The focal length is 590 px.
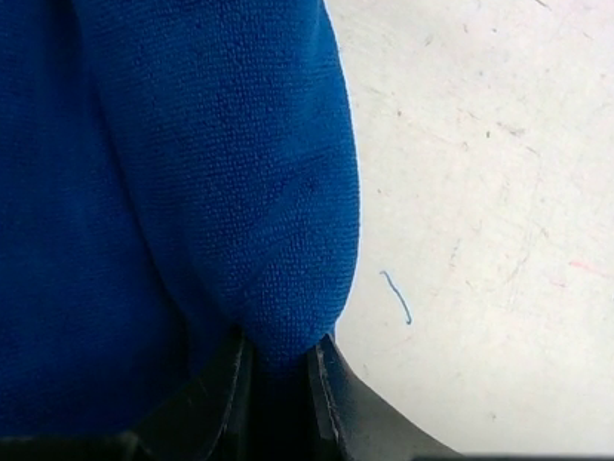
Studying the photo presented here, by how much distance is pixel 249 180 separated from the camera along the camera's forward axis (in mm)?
132

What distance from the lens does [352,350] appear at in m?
0.205

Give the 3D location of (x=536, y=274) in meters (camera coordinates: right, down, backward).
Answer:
(0.099, 0.020, -0.255)

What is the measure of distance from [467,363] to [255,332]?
133 millimetres

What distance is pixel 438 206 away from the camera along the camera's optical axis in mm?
227

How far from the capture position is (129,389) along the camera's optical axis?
0.500ft

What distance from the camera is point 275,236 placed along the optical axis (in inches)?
5.17

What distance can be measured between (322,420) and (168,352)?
0.260ft

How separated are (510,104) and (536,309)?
0.289 feet

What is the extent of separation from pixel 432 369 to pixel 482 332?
30 mm

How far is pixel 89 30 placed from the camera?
0.448 ft

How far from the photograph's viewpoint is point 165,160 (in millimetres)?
135

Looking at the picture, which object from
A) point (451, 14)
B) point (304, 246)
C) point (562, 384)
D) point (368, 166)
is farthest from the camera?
point (562, 384)

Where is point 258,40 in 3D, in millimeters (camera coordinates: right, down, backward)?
(-11, -42, -134)

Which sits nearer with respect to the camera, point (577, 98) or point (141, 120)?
point (141, 120)

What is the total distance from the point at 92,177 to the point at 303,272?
0.207 ft

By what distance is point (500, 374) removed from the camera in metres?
0.244

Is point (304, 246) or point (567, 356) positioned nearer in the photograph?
point (304, 246)

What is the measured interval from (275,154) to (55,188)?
59 mm

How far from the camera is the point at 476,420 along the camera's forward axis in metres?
0.236

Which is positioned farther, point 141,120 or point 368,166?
point 368,166

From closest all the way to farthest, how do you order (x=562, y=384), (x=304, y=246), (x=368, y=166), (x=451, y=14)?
(x=304, y=246), (x=368, y=166), (x=451, y=14), (x=562, y=384)

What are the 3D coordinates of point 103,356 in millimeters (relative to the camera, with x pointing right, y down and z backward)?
(-53, 33, -149)
